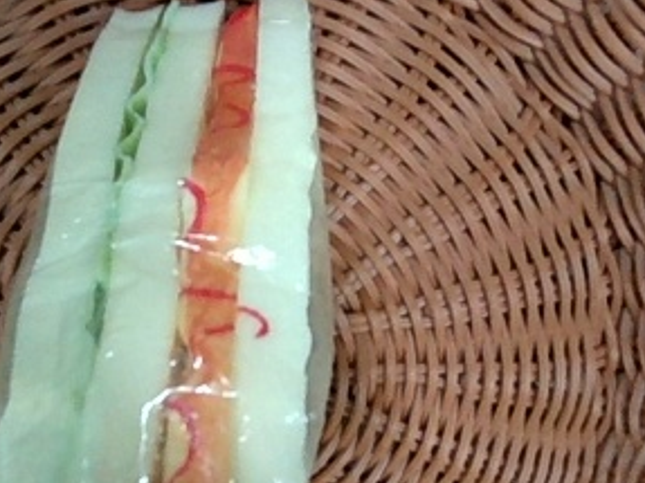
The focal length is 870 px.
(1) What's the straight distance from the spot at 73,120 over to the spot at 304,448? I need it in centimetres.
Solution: approximately 8.3cm
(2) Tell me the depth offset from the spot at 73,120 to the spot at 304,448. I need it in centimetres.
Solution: approximately -3.7cm
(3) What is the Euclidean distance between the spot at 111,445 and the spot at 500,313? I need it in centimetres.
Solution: approximately 12.5cm
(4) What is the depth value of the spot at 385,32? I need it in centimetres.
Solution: approximately 21.7cm
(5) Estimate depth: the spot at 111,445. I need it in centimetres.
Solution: approximately 12.5cm
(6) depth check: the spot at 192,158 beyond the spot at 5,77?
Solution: no
